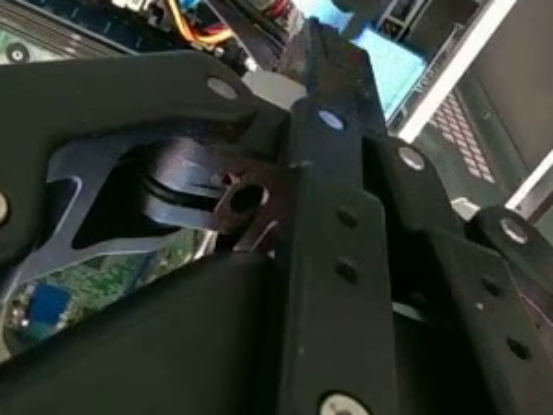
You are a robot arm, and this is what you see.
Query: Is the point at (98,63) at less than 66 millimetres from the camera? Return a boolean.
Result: False
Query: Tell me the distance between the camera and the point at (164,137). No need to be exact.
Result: 103 millimetres
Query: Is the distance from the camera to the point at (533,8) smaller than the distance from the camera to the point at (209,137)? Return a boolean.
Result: False
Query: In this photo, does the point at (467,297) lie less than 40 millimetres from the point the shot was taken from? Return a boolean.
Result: False
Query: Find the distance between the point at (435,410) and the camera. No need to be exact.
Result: 83 millimetres
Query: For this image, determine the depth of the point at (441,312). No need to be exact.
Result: 94 millimetres
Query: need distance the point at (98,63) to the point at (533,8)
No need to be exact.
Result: 265 millimetres
